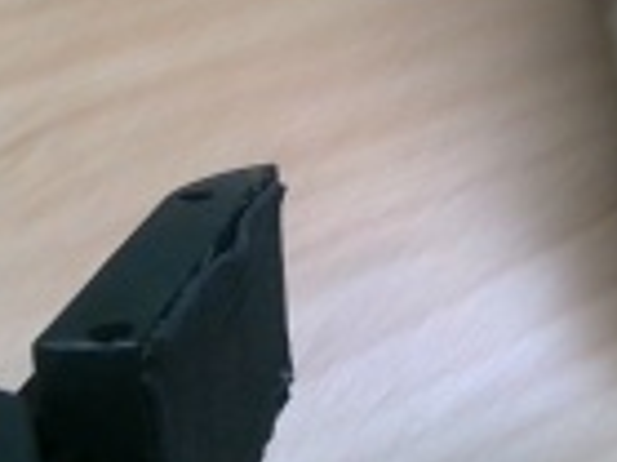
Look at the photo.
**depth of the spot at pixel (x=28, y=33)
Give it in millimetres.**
192 millimetres.

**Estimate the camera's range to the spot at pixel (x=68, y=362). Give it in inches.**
2.8 inches.

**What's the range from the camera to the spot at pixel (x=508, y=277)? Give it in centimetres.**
15.7 centimetres.

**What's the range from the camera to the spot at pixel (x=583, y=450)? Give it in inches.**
5.5 inches.

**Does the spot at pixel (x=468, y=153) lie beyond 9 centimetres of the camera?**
Yes.

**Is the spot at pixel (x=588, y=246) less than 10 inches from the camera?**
Yes.

